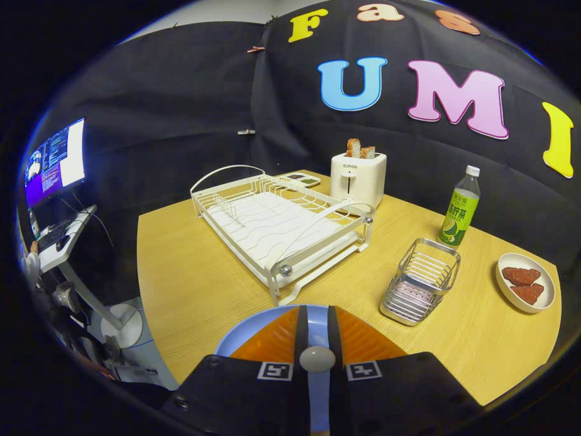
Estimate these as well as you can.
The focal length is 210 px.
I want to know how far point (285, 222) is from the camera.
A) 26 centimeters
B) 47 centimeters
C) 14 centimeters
B
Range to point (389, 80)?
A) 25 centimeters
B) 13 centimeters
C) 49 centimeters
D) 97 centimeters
C
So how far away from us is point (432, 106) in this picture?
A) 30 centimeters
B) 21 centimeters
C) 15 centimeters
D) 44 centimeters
D
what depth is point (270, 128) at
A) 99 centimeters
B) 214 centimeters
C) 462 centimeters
A
